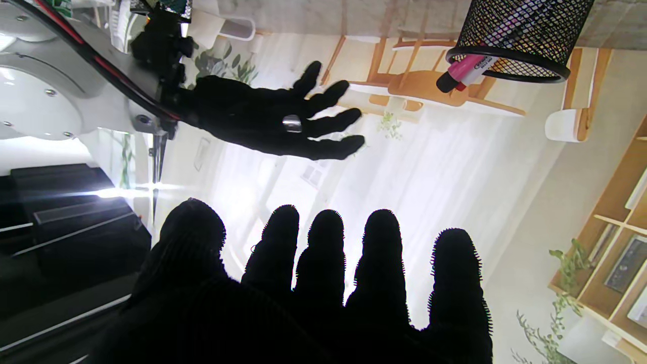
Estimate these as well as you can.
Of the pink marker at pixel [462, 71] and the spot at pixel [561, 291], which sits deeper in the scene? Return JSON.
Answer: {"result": "spot at pixel [561, 291]"}
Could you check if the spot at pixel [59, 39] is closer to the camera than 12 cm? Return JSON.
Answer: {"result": false}
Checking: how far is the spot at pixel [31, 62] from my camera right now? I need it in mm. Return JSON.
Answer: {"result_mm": 202}
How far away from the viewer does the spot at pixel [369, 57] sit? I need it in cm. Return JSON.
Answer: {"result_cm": 67.3}
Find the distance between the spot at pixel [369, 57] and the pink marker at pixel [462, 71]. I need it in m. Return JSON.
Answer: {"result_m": 0.472}
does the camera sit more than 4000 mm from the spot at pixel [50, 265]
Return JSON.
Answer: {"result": false}
